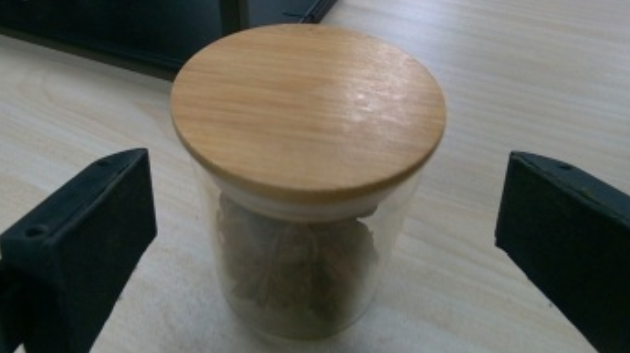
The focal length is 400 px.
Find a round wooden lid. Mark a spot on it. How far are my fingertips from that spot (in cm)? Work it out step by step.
Where the fingertips would meet: pixel (318, 162), depth ≈ 11.2 cm
Round wooden lid: pixel (310, 116), depth ≈ 9.4 cm
Ahead = object depth − fingertip depth = 9.4 − 11.2 = -1.8 cm
Right of the fingertips ≈ -0.3 cm
Down from the fingertips ≈ -1.2 cm
Total distance = √(ahead² + right² + down²) = √((-1.8)² + (-0.3)² + (-1.2)²) = 2.2 cm
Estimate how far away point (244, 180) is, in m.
0.081
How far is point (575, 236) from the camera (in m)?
0.073
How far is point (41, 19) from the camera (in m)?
0.277
